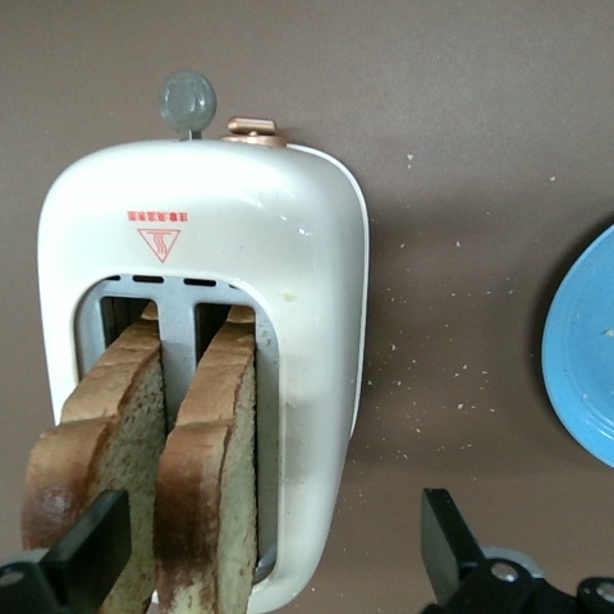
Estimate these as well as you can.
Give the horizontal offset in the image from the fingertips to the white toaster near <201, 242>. 0.030 m to the left
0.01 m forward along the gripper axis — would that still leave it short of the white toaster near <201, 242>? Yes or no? Yes
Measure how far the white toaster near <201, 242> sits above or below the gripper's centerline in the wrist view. 0.086 m up
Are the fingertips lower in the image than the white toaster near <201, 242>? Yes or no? Yes
